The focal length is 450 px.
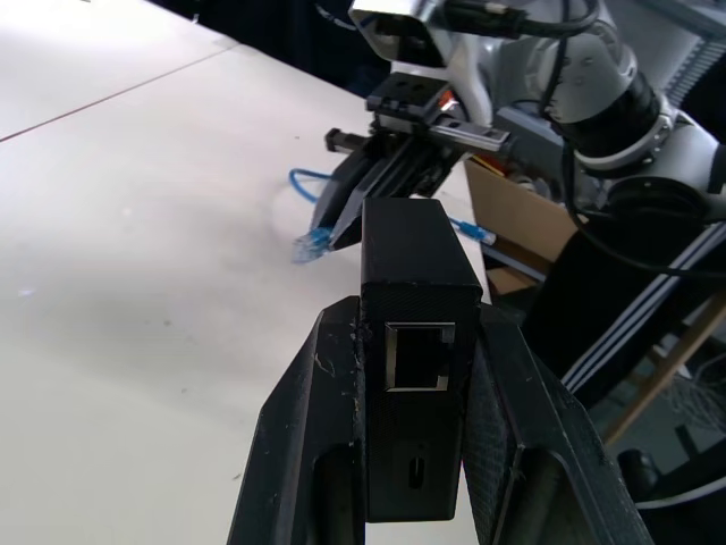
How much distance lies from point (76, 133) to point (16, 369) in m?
0.211

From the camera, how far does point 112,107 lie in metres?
0.372

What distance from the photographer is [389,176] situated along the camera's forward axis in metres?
0.225

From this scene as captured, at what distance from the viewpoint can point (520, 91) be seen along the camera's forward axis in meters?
0.261

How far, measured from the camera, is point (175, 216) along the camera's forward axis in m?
0.303

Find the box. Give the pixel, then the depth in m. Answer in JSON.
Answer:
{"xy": [415, 359], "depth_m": 0.078}

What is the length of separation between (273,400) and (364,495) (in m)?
0.019

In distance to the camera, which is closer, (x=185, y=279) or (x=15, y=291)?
(x=15, y=291)

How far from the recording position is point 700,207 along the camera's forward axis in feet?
0.985

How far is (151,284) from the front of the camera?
0.252m

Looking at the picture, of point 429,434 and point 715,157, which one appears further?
point 715,157

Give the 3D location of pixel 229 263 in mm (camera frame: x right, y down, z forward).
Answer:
(-86, -8, 288)

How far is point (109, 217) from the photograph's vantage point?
27.7 cm

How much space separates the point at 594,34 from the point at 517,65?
41mm

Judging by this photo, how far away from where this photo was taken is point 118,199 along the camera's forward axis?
293 millimetres

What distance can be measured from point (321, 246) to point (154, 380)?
0.103m

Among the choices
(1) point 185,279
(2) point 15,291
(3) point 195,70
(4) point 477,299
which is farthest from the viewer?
(3) point 195,70

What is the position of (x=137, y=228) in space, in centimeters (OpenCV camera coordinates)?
(-14.2, -3.0, 28.1)
